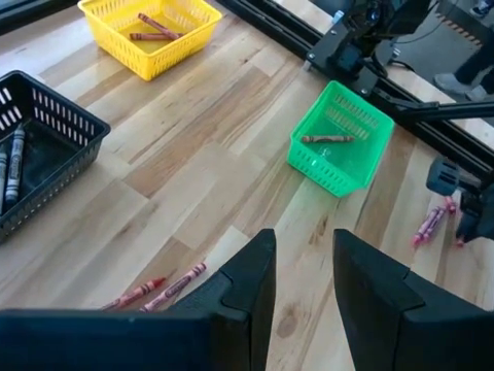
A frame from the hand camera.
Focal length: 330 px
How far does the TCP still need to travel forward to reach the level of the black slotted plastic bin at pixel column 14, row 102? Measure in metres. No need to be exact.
Something like 0.25 m.
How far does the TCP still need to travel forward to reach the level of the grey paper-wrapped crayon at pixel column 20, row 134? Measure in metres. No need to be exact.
Something like 0.24 m.
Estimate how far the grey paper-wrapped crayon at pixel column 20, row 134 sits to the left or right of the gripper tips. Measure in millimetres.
Approximately 278 mm to the left.
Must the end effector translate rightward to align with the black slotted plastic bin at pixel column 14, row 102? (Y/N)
N
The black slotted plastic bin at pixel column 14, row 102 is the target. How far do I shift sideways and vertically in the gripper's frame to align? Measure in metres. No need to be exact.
You'd move 0.28 m to the left and 0.02 m up.
